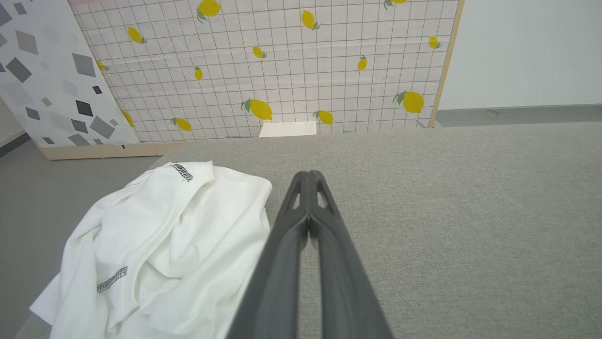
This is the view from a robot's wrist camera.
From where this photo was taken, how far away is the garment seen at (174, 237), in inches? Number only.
8.6
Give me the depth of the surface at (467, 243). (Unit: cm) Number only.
23.8
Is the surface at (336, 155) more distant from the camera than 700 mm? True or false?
false
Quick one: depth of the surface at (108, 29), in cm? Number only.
74.4
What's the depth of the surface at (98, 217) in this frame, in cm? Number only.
23.7
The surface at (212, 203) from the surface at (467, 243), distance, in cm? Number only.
26.4
